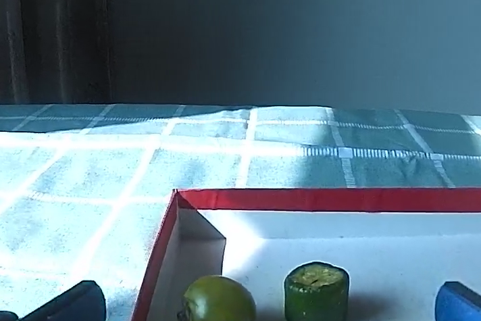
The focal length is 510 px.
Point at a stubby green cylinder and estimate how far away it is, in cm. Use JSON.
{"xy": [316, 297], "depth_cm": 23.6}
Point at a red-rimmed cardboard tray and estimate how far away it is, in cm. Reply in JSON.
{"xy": [373, 199], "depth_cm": 33.3}
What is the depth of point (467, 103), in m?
1.104
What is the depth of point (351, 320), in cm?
25.6
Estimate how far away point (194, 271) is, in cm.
29.4
